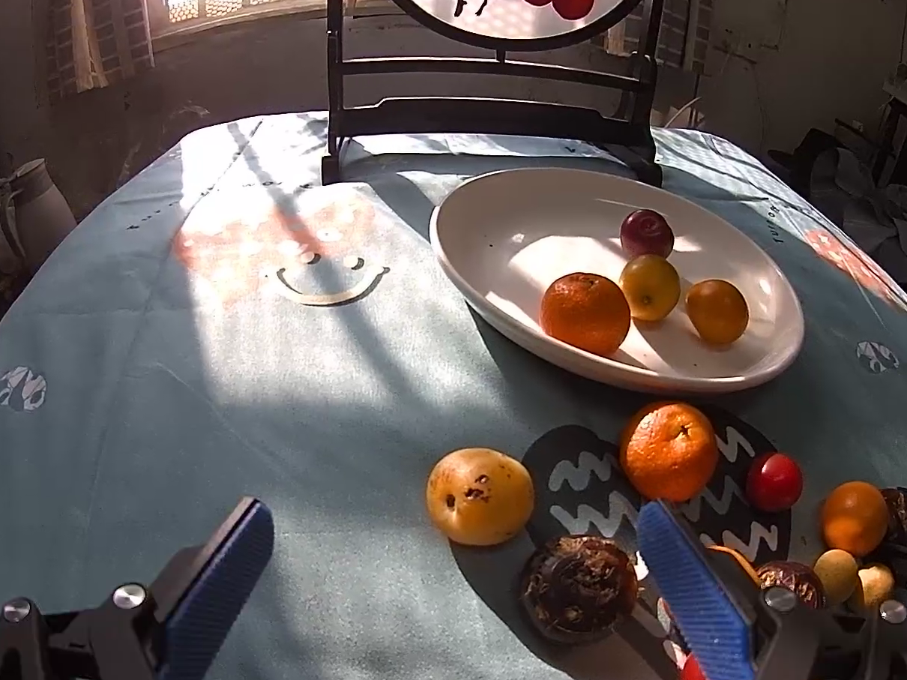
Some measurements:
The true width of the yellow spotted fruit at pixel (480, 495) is 4.0 cm.
